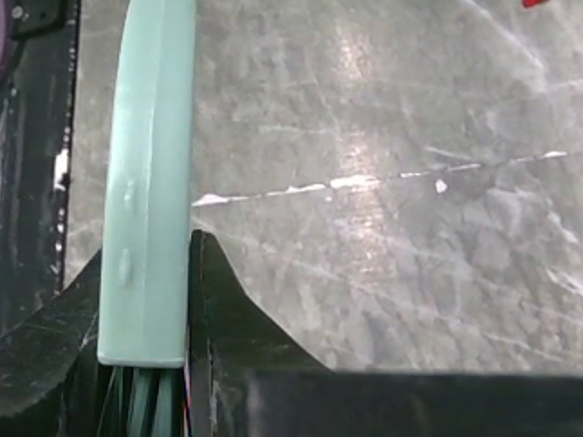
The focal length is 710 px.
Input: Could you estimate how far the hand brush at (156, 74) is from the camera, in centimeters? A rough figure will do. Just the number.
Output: 10
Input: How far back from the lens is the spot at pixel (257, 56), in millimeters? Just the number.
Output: 450
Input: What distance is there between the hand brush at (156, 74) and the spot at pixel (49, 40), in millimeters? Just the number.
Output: 474
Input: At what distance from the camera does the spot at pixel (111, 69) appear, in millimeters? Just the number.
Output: 499
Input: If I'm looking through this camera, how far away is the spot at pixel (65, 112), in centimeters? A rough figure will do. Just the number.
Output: 51
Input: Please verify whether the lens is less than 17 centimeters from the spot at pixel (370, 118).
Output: no
